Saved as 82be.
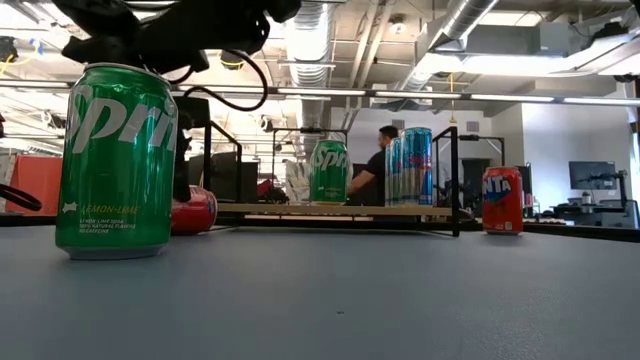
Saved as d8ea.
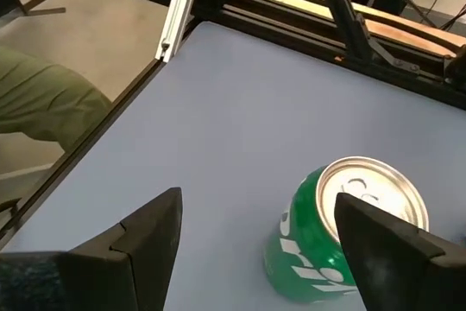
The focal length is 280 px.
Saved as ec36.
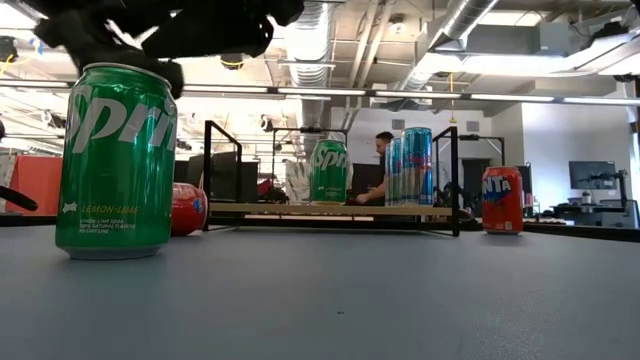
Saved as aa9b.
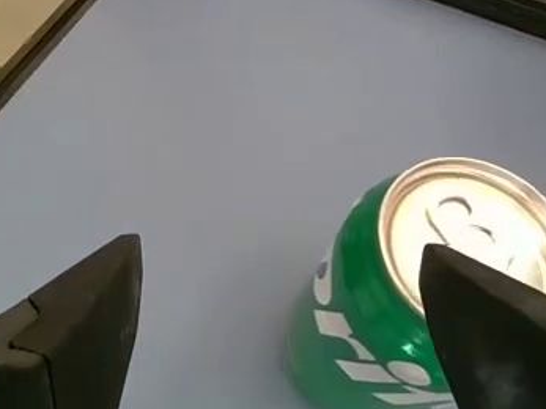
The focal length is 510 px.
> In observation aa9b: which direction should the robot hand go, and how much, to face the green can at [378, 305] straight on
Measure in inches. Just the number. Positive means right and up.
1.0, -0.9
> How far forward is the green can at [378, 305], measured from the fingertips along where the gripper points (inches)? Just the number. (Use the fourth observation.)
0.6
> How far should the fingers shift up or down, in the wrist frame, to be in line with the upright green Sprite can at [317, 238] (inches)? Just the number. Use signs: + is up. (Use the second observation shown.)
-1.1
